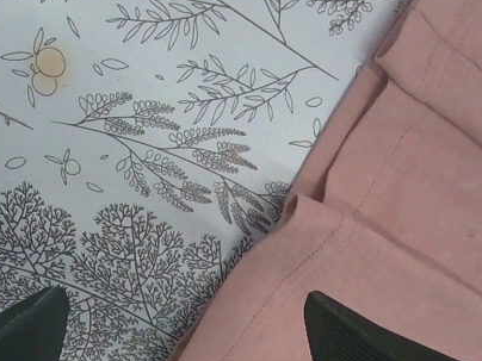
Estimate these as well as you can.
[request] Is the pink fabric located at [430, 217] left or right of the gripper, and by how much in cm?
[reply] Right: 10.3 centimeters
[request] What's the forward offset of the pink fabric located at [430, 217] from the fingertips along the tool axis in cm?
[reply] 5.2 centimeters
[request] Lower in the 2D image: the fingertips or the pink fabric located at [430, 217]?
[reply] The fingertips
